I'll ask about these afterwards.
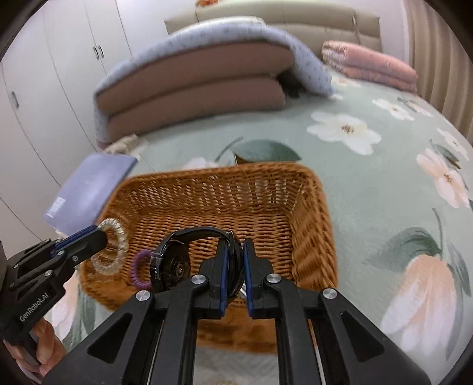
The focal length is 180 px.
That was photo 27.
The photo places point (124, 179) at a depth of 36.2 cm.
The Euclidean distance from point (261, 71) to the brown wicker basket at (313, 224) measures 44.0 cm.
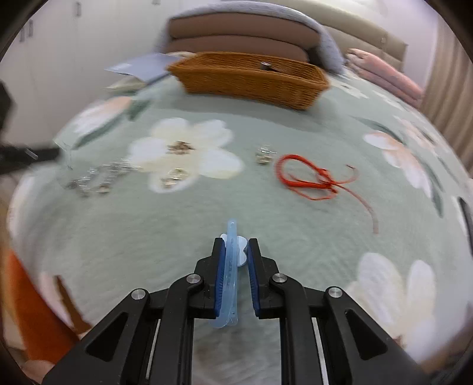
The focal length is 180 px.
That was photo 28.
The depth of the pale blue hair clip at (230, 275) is 11.2 cm.
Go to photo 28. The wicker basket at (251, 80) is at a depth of 23.6 cm.
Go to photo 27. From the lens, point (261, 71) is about 40.3 cm away.
